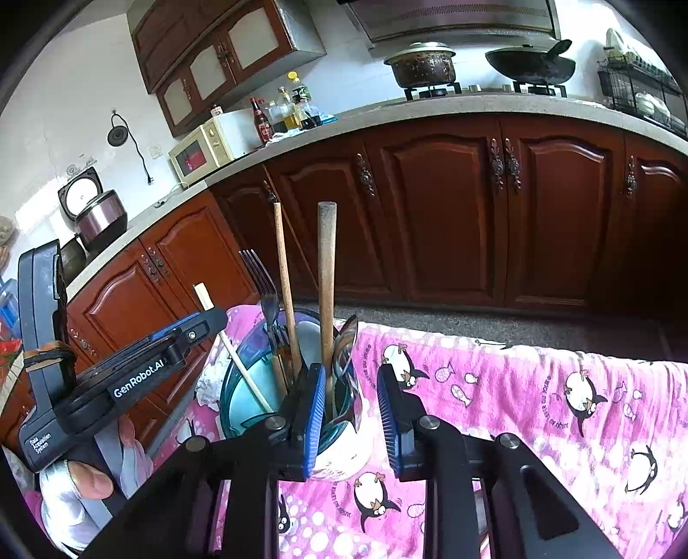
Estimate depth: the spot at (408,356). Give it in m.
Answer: Somewhere near 0.262 meters.
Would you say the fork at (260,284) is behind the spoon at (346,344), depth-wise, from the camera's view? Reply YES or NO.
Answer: YES
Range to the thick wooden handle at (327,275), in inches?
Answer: Approximately 5.2 inches.
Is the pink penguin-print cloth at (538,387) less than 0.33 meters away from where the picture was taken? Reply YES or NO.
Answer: YES
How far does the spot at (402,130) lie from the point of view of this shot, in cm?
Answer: Estimated at 60.6 centimeters.
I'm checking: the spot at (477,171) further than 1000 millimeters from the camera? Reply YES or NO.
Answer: NO
